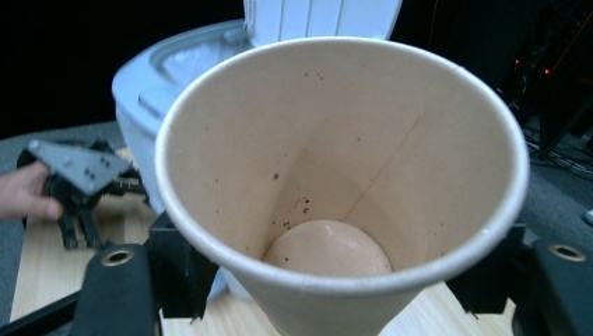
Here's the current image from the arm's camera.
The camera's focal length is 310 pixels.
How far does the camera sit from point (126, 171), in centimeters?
39.6 centimeters

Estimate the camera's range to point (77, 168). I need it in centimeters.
32.1 centimeters

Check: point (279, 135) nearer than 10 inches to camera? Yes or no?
Yes

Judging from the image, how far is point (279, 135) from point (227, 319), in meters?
0.307 meters

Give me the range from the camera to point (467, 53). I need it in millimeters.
1431 millimeters

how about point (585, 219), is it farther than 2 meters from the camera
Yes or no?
No

